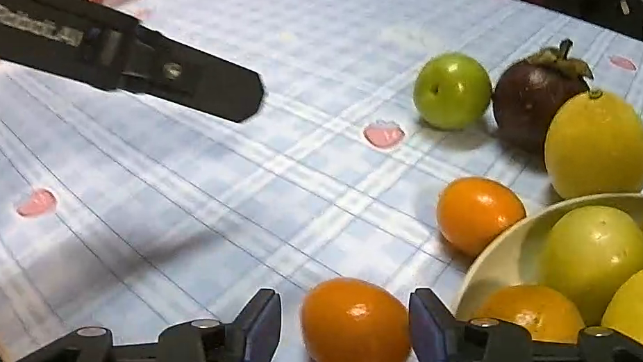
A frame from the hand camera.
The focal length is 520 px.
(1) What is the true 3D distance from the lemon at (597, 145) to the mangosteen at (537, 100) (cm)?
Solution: 5.2 cm
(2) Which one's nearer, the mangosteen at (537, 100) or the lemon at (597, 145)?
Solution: The lemon
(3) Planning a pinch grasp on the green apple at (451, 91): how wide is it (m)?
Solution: 0.044 m
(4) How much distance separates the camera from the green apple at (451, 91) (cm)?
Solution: 26.9 cm
